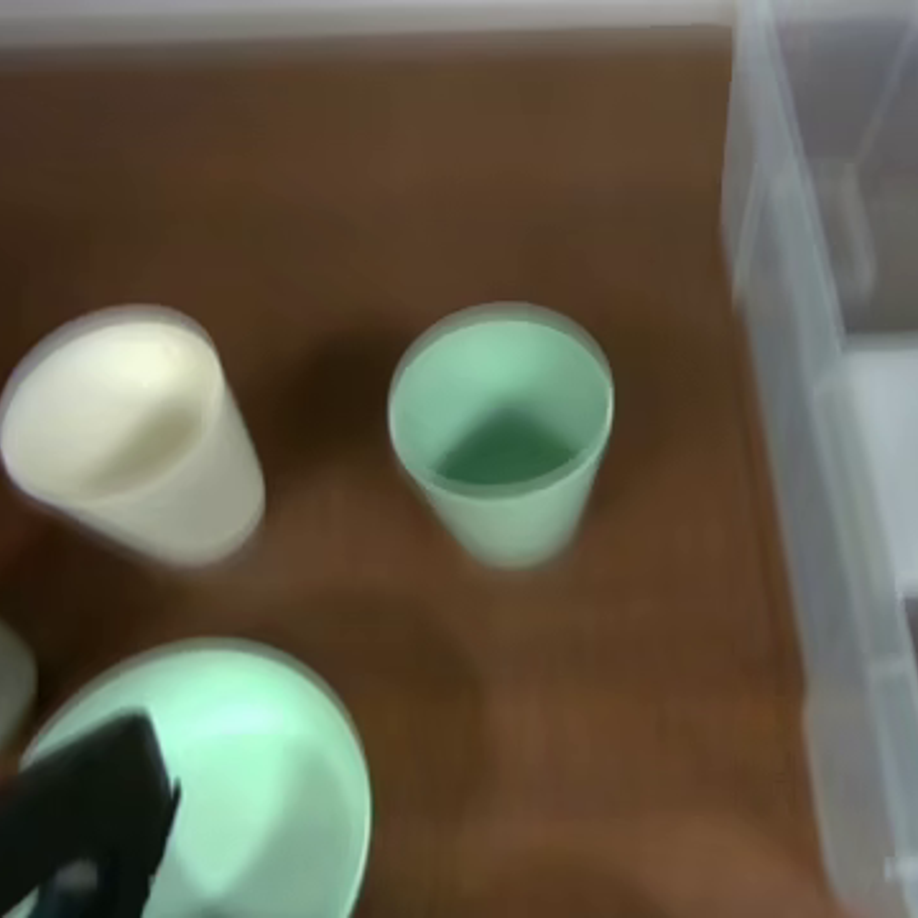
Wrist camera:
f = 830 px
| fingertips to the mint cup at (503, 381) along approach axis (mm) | 241 |
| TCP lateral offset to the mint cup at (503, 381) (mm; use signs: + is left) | +27 |
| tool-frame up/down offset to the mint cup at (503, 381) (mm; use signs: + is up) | -45 |
